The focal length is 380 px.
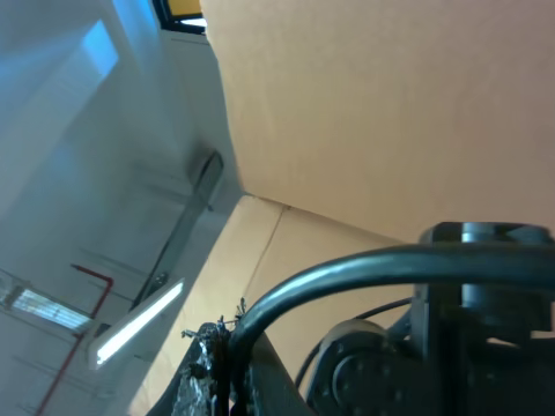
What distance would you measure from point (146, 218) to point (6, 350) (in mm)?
1835

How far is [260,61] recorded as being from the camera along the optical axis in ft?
2.07

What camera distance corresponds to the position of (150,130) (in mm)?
3678

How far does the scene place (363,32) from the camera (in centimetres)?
52.1

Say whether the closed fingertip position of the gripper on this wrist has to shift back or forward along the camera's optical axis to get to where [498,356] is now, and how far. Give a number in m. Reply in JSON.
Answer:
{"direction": "forward", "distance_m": 0.130}

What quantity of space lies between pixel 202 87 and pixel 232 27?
3.24 m

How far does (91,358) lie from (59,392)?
0.60 meters

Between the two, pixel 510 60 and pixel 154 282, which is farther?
pixel 154 282

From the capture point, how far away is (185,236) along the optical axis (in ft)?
14.07

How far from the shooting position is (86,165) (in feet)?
10.41

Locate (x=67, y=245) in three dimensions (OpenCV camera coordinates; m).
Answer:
(-1.938, 0.348, 3.281)

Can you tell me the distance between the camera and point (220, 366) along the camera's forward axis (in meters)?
0.07

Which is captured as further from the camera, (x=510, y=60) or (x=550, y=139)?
(x=550, y=139)

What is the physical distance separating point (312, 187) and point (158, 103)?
10.222 ft

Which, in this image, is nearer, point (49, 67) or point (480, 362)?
point (480, 362)

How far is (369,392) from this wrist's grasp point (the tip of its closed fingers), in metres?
0.15

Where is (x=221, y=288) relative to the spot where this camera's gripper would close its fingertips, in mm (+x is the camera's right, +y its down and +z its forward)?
(-153, 196, 969)

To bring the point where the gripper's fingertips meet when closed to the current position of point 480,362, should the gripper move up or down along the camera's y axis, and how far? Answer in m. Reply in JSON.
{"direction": "down", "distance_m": 0.053}

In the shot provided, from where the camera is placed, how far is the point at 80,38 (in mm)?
2602

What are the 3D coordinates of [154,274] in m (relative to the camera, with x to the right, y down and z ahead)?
(-1.375, 0.740, 4.063)

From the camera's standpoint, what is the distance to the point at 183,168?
4.35 metres

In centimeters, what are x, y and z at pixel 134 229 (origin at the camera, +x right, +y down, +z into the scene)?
(-163.1, 24.4, 413.6)

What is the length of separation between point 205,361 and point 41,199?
10.858 feet

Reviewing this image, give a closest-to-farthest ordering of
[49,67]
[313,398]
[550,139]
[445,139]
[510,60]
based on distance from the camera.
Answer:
[313,398], [510,60], [550,139], [445,139], [49,67]

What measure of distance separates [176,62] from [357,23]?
3.37m

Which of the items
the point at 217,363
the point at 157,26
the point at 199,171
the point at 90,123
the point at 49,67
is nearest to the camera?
the point at 217,363

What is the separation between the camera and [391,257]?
0.205 ft
